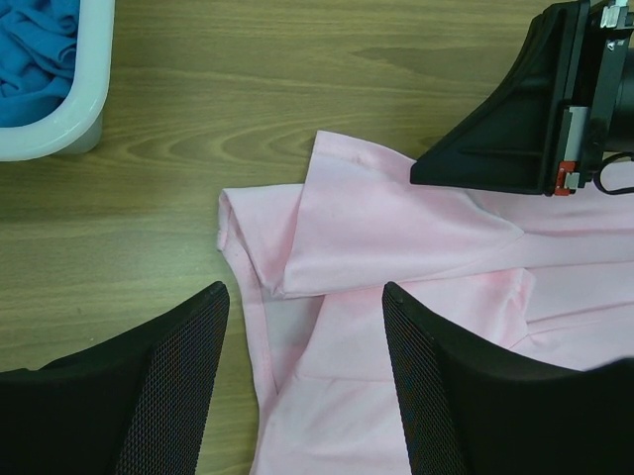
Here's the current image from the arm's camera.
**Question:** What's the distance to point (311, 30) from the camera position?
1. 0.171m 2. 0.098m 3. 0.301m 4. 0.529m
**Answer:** 3. 0.301m

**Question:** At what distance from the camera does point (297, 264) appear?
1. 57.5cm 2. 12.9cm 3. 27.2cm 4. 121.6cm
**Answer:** 3. 27.2cm

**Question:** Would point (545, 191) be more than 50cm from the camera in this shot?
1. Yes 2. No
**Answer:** 2. No

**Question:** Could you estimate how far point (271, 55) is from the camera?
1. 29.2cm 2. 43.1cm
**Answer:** 1. 29.2cm

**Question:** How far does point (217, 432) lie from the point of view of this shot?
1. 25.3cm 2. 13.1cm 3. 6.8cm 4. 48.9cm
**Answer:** 1. 25.3cm

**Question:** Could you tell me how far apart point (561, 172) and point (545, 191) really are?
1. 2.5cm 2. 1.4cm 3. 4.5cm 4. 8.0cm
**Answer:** 2. 1.4cm

